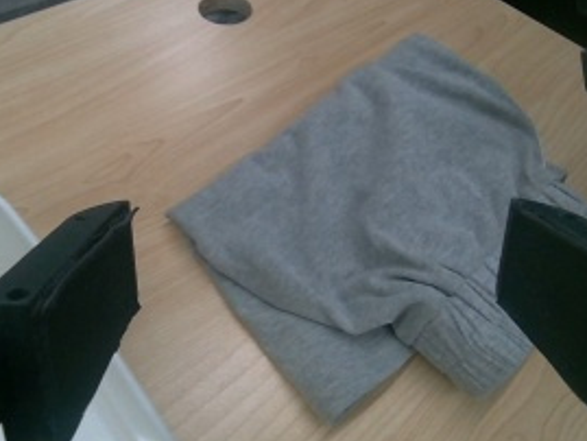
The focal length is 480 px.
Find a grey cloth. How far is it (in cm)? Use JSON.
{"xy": [343, 230], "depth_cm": 27.5}
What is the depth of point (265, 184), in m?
0.287
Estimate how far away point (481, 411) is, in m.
0.249
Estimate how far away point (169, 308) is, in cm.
26.5
